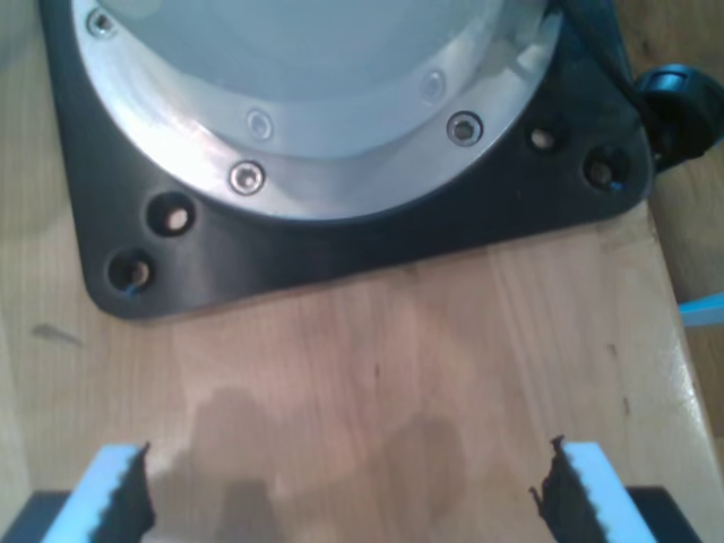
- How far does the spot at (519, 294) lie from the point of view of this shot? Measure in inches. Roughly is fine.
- 7 inches, roughly.
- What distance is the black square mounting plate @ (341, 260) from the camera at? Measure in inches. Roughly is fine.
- 7 inches.
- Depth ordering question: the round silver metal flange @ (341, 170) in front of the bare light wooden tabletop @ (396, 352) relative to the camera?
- yes
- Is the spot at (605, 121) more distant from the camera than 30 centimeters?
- no
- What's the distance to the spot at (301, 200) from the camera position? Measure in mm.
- Around 160 millimeters.
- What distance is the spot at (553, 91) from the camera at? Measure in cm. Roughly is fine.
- About 16 centimeters.
